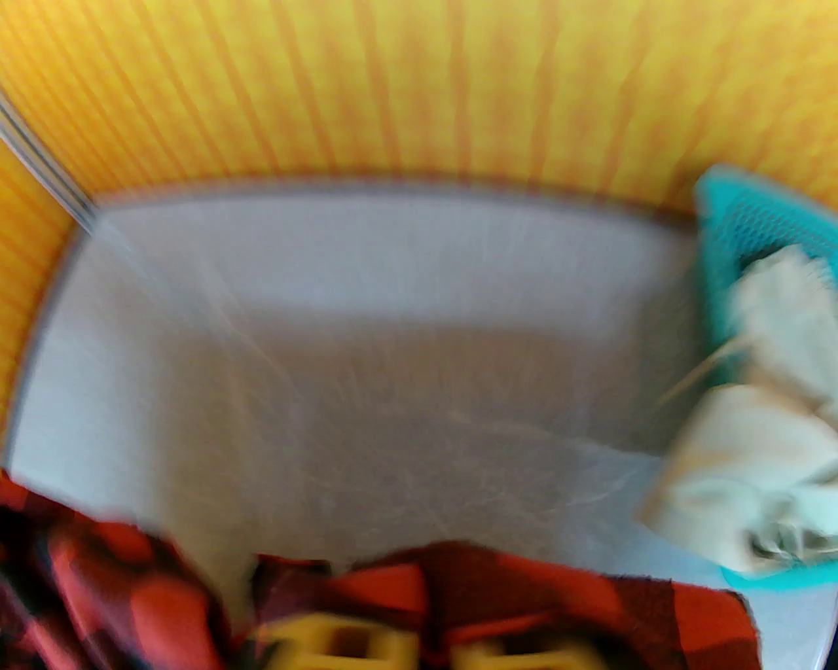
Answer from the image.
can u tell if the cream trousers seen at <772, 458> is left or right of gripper right
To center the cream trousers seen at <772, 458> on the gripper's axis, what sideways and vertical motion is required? right 19.6 cm, down 4.7 cm
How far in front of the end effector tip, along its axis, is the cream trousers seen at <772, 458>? 7.1 cm
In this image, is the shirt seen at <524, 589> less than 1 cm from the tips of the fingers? no
